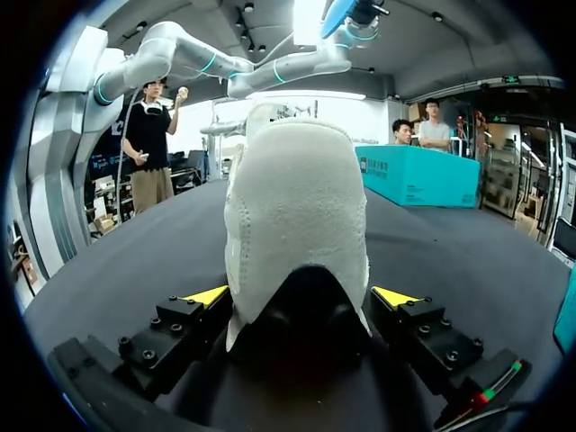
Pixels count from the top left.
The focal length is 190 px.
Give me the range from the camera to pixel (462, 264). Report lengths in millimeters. 163 mm from the camera.
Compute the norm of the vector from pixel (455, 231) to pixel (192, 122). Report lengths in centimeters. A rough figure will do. approx 549 cm
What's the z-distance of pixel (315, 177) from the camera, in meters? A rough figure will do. Looks like 0.07 m.
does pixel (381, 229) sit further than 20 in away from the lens no
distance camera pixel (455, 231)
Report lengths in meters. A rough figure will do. Around 0.25 m.
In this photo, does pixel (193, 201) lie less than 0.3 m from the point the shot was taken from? no
